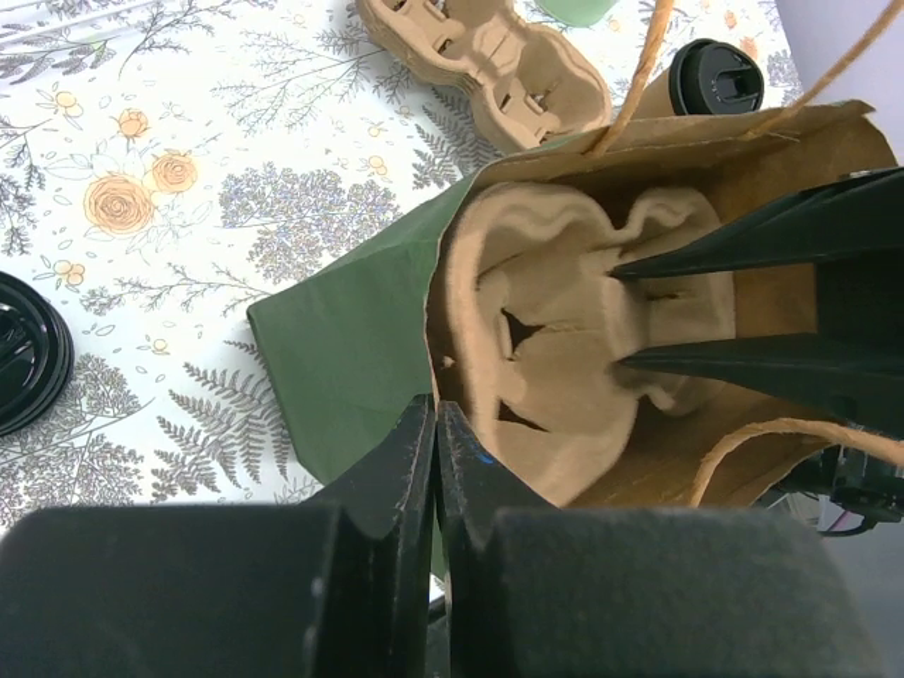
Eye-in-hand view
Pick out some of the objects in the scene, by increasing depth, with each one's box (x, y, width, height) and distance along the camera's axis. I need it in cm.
black plastic lid: [668, 38, 96, 76]; 42.4 cm
brown cardboard cup holder: [357, 0, 255, 153]; 45.7 cm

